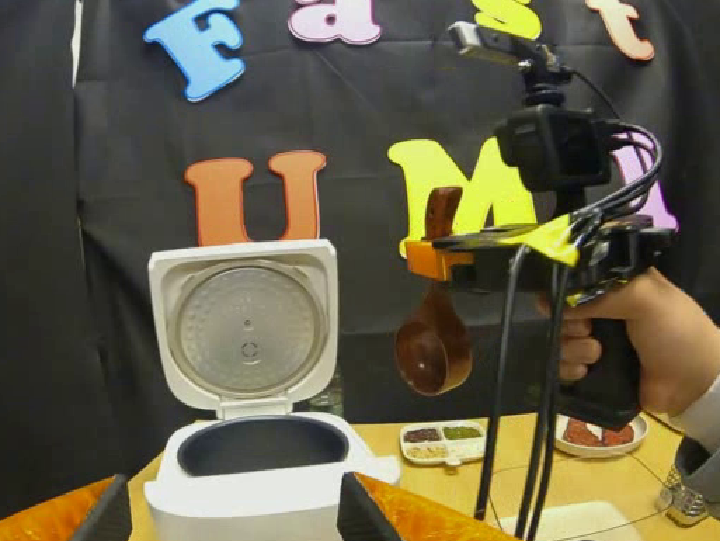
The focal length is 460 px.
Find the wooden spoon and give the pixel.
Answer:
[432,344]

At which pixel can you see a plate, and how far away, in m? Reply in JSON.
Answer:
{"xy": [595, 453], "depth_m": 0.606}

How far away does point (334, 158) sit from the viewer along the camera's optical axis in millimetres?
971

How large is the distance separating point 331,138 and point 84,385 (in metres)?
0.853

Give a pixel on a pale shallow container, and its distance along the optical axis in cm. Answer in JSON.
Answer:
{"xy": [580, 522], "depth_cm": 43.0}

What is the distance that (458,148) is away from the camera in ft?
3.178

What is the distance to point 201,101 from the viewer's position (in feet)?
3.130

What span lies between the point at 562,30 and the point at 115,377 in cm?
152.5

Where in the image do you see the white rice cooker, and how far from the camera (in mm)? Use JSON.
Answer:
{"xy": [256, 534], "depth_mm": 287}

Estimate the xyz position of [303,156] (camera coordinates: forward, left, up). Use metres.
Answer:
(0.969, 0.117, 0.289)

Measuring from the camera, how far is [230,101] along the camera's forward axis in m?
0.958

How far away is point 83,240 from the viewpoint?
899mm

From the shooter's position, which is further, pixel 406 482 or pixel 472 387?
pixel 472 387

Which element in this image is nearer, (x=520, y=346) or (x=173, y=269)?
(x=173, y=269)

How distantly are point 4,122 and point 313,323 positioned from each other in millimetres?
796

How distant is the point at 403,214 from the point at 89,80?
0.863m

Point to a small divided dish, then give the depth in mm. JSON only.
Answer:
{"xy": [444, 437], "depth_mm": 753}

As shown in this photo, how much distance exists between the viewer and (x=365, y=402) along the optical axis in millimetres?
970

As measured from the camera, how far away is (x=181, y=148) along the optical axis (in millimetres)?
953

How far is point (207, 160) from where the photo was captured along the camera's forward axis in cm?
95.6

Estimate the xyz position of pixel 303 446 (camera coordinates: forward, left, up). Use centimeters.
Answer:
(53.9, 6.4, -25.8)

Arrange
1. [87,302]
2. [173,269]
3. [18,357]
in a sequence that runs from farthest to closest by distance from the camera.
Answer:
[87,302] > [18,357] > [173,269]
